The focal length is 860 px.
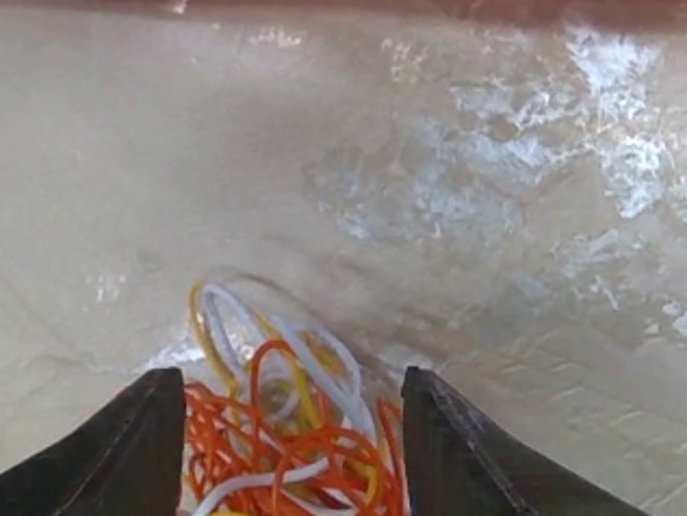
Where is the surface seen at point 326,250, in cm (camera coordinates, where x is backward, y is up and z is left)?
(-25.1, 0.2, 0.5)

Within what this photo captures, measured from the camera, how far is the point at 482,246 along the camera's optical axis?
0.785 ft

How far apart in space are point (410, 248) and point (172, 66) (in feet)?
0.309

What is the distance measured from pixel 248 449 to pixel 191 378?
43mm

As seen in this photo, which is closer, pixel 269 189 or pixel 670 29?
pixel 670 29

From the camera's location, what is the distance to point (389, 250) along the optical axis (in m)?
0.246

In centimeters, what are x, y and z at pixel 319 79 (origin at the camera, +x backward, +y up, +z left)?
(-25.2, 5.2, 0.7)

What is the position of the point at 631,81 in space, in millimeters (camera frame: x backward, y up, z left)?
(-229, 46, -75)

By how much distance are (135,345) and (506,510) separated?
0.202 meters

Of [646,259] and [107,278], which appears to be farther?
[107,278]

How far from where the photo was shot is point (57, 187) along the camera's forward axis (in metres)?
0.276

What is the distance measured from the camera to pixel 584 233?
232 millimetres

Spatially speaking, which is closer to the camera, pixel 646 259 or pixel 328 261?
pixel 646 259

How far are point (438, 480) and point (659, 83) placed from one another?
154mm

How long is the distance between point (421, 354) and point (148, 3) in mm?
138

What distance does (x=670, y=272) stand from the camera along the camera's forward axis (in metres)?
0.226

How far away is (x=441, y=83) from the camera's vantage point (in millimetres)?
242

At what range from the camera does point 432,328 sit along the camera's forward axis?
0.798 feet

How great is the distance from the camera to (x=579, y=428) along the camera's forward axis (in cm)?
23.2

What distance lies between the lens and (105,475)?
9.2cm

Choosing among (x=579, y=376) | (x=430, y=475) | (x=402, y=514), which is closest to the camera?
(x=430, y=475)

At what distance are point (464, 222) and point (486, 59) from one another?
4.5cm

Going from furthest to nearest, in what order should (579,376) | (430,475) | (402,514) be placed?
(579,376) > (402,514) > (430,475)
